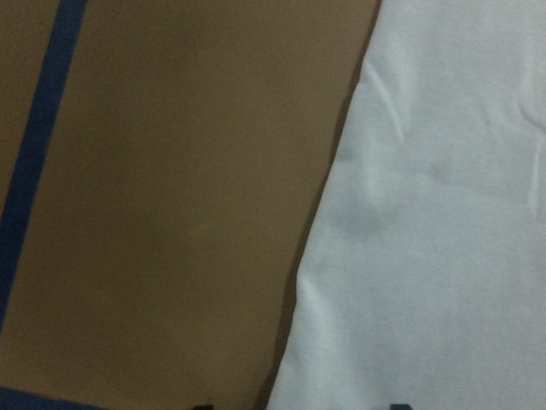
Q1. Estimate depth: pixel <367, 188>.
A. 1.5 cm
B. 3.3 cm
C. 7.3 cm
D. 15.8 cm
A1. D.

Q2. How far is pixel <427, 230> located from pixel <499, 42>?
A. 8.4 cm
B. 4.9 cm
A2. A.

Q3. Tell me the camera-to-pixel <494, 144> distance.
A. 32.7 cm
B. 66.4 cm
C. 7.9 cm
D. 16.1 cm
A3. D.

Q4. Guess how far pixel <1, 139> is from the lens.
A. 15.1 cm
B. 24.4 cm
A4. A.

